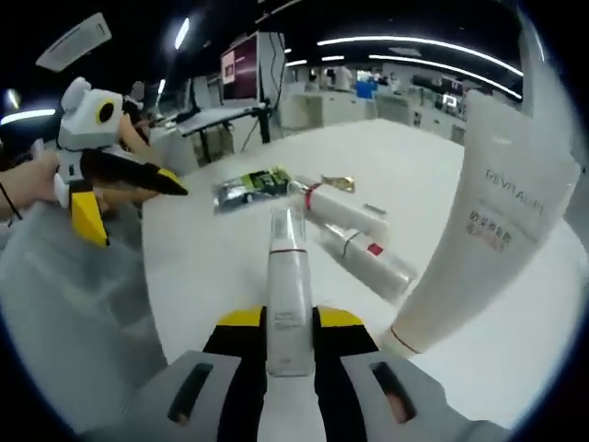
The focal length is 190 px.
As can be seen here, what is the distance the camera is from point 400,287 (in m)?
0.162

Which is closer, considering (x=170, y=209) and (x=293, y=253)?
(x=293, y=253)

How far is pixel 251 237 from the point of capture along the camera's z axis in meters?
0.270

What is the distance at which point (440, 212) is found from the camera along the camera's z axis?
0.886 ft

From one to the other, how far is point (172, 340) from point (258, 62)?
64.6cm

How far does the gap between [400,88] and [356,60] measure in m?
1.430

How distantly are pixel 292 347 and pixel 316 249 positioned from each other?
15.6cm

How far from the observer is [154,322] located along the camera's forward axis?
169 mm

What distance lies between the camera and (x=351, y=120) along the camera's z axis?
2.314m

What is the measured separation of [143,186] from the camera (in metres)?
0.188

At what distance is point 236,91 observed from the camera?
576 millimetres

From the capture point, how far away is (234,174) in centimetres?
44.5

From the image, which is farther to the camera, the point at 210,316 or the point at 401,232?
the point at 401,232

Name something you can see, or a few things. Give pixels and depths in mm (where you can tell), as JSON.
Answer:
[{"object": "round white table", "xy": [202, 276], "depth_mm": 221}, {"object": "small gold packet", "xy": [339, 182], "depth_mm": 359}, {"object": "tall white tube", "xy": [488, 221]}, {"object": "slim white pump bottle", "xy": [289, 276], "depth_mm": 119}]

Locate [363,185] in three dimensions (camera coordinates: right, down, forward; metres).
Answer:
(0.140, -0.070, 0.351)

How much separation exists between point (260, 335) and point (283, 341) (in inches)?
0.98

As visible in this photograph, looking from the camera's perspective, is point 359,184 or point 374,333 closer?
point 374,333

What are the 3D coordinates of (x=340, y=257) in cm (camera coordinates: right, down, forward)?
(6.0, 4.2, 22.6)
